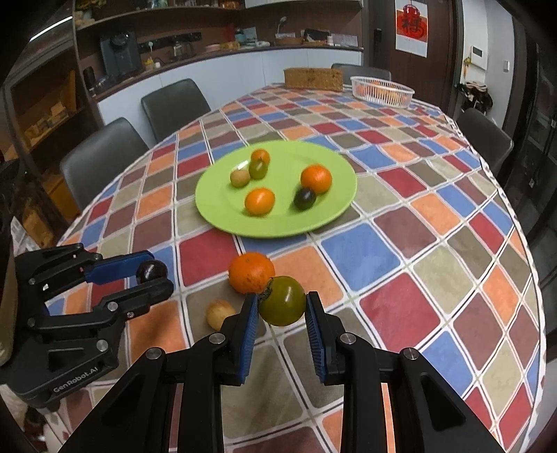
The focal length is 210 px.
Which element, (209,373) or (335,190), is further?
(335,190)

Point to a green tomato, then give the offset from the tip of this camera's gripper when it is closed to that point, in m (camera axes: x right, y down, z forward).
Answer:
[283,305], offset (0.000, -0.003, -0.021)

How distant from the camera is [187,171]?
353 mm

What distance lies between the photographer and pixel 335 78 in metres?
0.683

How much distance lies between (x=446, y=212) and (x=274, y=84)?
106.1 cm

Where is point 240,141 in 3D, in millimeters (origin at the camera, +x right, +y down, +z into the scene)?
(-86, -208, 412)

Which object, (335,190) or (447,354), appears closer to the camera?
(447,354)

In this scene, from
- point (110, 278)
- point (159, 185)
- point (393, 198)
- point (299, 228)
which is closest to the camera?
point (110, 278)

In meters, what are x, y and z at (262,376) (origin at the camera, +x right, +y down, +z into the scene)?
(-0.015, 0.108, 0.145)

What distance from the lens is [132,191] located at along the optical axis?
1.115 ft

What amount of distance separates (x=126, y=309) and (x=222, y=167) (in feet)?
0.878

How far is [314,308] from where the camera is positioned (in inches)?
3.96

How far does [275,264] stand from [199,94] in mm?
1203

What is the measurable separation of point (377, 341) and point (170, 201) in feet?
1.073

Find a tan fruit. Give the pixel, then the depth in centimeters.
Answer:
(220,313), 16.0 centimeters

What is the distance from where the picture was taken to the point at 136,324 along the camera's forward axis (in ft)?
0.573

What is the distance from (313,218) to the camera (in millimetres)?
226

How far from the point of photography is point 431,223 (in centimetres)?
23.1

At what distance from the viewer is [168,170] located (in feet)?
1.213
